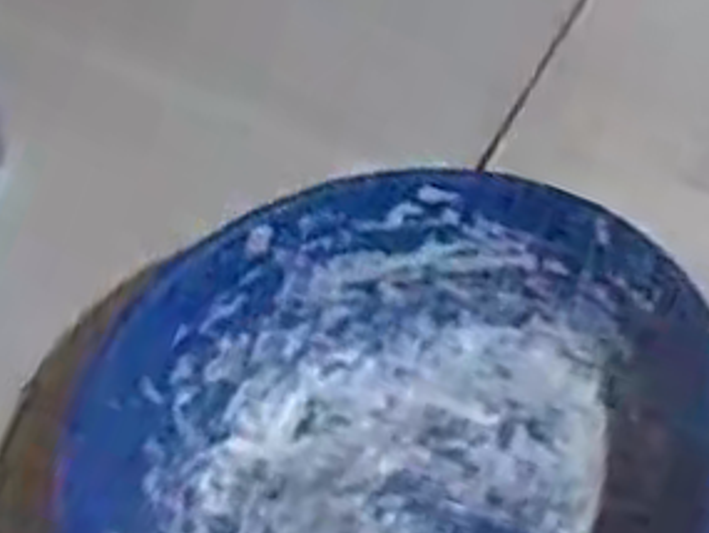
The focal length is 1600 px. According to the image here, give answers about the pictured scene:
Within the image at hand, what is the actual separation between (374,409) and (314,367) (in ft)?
0.108

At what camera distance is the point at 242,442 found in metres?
0.714

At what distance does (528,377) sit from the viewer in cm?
71.0

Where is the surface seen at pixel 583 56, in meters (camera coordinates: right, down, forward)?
(0.114, -0.105, 0.796)

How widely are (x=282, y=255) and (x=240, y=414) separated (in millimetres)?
74

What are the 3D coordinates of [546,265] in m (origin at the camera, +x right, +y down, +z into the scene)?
(0.084, -0.001, 0.704)

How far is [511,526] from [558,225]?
5.27 inches

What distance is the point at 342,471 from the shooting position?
2.296 feet

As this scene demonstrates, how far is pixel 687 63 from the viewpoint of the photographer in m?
0.786

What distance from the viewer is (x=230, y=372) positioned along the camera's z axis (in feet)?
2.332

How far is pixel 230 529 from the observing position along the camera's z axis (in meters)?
0.693

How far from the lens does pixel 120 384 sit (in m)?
0.684

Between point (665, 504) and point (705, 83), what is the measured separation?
25.4 centimetres

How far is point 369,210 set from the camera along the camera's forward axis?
706 millimetres

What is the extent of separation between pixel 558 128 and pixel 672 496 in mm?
242

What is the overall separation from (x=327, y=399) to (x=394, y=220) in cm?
8.6

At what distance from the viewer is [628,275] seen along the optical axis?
68.0cm

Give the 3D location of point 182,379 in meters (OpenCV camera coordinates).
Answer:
(-0.072, 0.048, 0.697)
